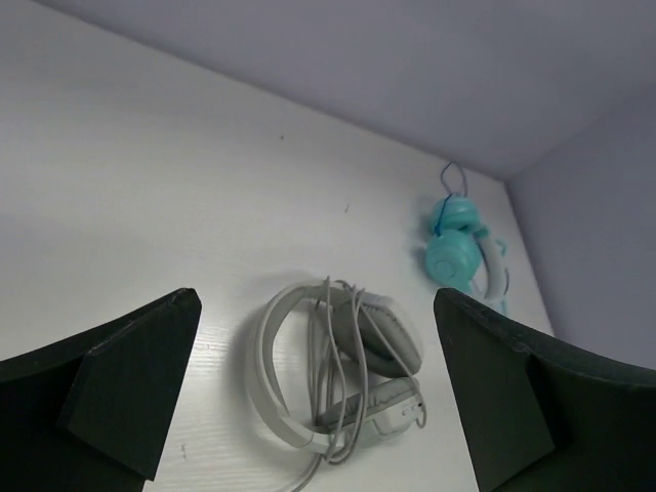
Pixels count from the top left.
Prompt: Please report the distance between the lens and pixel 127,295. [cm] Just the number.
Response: 39.7

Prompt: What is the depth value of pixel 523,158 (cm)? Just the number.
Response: 85.9

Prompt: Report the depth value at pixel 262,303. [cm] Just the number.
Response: 47.2

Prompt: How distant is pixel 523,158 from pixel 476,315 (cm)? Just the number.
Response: 86.4

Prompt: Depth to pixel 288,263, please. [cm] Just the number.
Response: 51.5

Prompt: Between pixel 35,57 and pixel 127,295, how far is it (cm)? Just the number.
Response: 30.5

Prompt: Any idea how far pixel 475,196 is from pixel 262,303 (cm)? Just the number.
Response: 54.8

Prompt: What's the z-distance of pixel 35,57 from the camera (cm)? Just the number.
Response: 45.6

